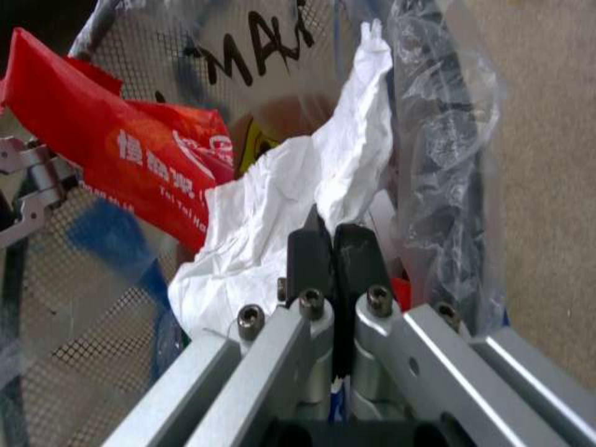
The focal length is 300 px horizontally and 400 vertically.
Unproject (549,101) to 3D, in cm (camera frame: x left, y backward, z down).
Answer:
(-42.0, -50.6, -15.4)

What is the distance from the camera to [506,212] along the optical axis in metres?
0.46

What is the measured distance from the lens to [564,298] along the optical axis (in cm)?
38.9

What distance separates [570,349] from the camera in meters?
0.37

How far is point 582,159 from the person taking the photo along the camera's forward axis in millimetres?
451

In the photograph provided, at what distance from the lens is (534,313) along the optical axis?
15.47 inches

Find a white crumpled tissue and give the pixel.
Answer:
(292, 205)

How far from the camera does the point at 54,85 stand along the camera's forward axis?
16.8cm

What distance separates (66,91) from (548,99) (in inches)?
25.75

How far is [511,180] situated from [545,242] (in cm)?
8.7

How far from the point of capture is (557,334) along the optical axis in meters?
0.38

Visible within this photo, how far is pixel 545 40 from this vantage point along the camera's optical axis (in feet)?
1.83

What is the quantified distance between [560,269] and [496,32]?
1.274 ft

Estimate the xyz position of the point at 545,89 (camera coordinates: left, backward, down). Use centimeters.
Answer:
(-42.2, -51.7, -17.2)

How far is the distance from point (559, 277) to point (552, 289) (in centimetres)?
1.6
